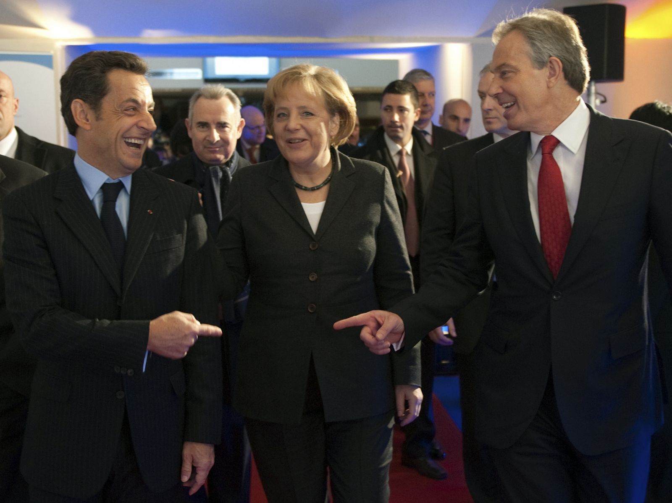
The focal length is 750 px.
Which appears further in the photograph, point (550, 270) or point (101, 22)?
point (101, 22)

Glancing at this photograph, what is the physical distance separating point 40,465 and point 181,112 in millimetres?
14045

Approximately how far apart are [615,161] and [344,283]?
0.86 m

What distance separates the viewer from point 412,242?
397 cm

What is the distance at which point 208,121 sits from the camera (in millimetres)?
3424

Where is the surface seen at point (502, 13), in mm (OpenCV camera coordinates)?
(1577, -2263, 7145)

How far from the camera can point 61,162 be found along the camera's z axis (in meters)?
3.78

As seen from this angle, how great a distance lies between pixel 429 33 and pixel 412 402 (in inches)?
227

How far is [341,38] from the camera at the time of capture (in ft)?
25.0

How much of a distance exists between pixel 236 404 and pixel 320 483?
0.36m

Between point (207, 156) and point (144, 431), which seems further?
point (207, 156)

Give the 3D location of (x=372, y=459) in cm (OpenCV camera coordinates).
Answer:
(11, 65, 233)

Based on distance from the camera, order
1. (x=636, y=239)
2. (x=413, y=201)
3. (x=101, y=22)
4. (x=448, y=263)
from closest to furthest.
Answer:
(x=636, y=239), (x=448, y=263), (x=413, y=201), (x=101, y=22)

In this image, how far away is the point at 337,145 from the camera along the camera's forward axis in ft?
8.26

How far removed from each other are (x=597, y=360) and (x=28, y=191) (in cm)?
153

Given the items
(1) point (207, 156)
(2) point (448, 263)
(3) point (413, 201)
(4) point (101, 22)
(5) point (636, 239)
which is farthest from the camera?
(4) point (101, 22)

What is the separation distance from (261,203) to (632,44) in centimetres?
614

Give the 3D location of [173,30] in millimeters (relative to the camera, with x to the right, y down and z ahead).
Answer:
(-1580, -2147, 7305)

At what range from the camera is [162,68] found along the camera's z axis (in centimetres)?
1550

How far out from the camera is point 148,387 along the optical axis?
1.96 m

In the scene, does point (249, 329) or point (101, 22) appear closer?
point (249, 329)

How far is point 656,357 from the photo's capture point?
2117mm

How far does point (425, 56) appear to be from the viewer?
8.00 m
